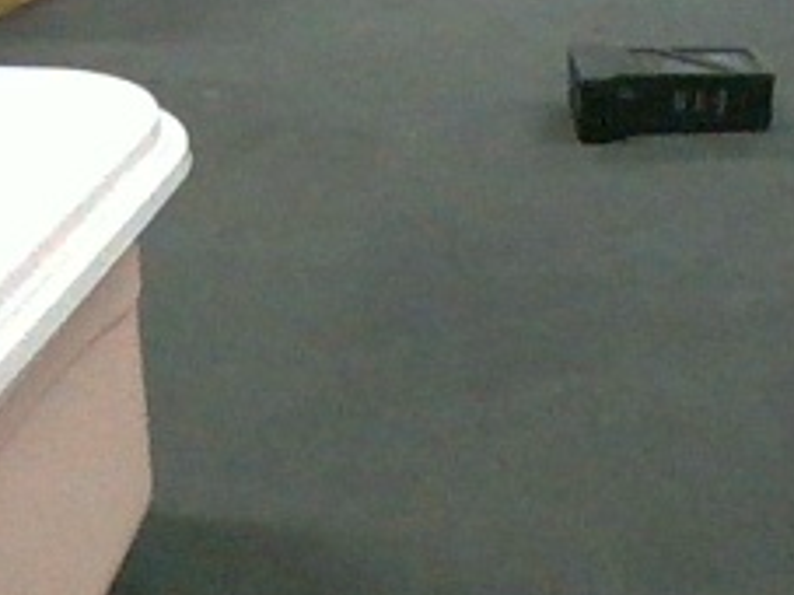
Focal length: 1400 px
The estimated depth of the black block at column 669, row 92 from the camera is 0.959 meters.
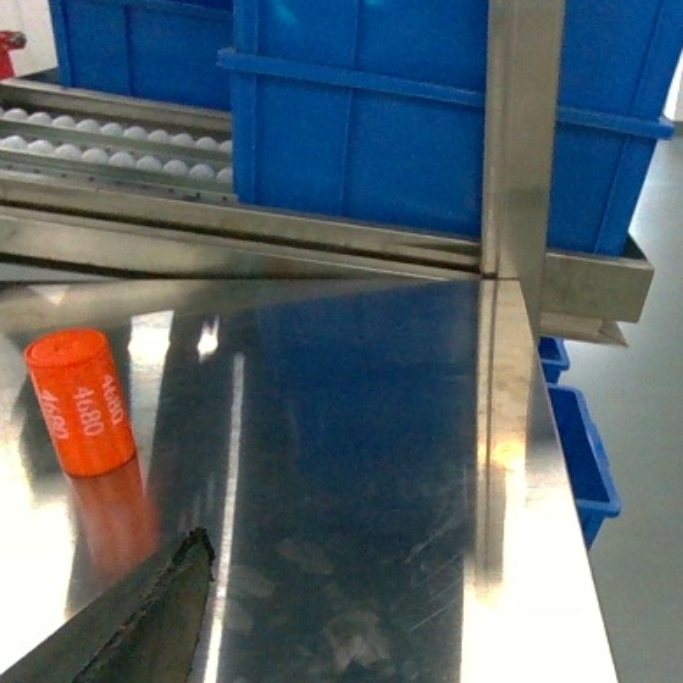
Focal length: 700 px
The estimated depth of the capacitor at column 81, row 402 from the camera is 0.421 meters.
